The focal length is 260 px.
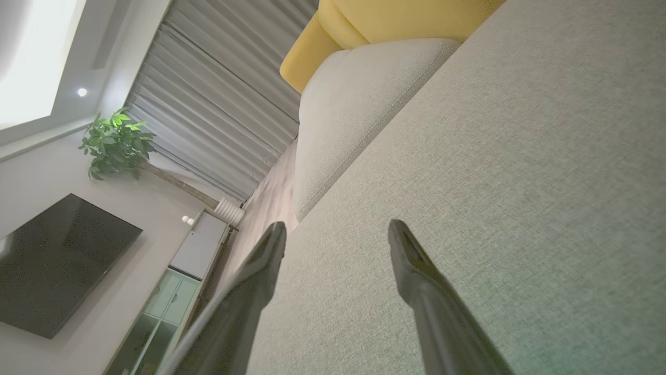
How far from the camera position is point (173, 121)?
3489mm

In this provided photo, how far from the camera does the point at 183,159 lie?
12.349 feet

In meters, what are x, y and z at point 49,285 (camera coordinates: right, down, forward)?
(-2.084, 0.565, 1.768)

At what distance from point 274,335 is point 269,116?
368.5cm

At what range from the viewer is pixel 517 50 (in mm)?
240

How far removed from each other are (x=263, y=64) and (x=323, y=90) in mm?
2528

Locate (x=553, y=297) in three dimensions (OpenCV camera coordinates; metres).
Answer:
(0.109, 0.044, 0.122)

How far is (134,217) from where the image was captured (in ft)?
8.788

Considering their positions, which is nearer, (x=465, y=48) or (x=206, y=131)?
(x=465, y=48)

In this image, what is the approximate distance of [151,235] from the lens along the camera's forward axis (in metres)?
2.665

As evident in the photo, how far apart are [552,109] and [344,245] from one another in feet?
0.683

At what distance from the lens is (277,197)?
2.529 meters

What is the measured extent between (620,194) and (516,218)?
4.8 centimetres

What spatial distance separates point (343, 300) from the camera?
0.234 m

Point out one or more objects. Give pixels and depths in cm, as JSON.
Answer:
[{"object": "plant", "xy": [117, 144], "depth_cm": 275.8}, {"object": "television", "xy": [57, 261], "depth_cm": 191.0}]

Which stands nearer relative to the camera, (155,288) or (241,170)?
(155,288)

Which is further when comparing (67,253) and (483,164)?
(67,253)

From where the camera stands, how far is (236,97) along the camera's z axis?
343.3 centimetres
